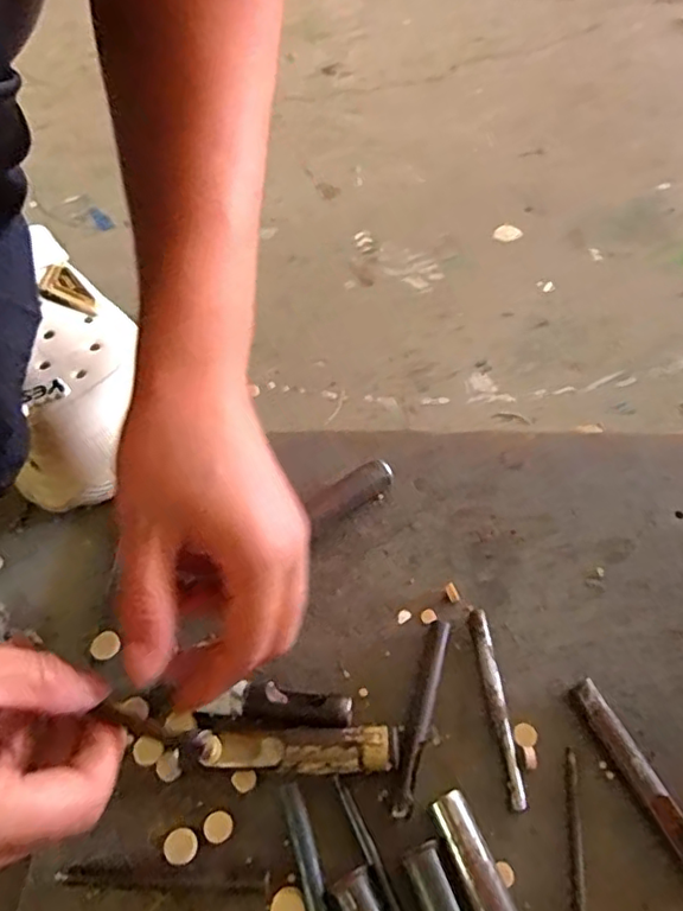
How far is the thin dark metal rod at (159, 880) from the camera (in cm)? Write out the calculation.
Edges: (55, 873), (269, 884)
Physical size ≈ 8.5 cm
Size in pixels = √((269 - 55)² + (884 - 873)²) = 214 px
Focal length ≈ 670 px
Depth = focal length × physical size / size in pixels = 670 × 8.5 / 214 = 26.6 cm
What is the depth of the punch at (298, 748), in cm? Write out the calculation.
Edges: (200, 757), (394, 750)
Physical size ≈ 8.3 cm
Size in pixels = √((394 - 200)² + (757 - 750)²) = 194 px
Depth = focal length × physical size / size in pixels = 670 × 8.3 / 194 = 28.7 cm
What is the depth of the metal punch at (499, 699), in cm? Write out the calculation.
Edges: (475, 609), (519, 813)
Physical size ≈ 9.3 cm
Size in pixels = √((519 - 475)² + (813 - 609)²) = 209 px
Depth = focal length × physical size / size in pixels = 670 × 9.3 / 209 = 29.8 cm
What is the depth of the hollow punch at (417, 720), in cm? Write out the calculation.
Edges: (440, 620), (397, 819)
Physical size ≈ 9.0 cm
Size in pixels = √((440 - 397)² + (819 - 620)²) = 204 px
Depth = focal length × physical size / size in pixels = 670 × 9.0 / 204 = 29.6 cm
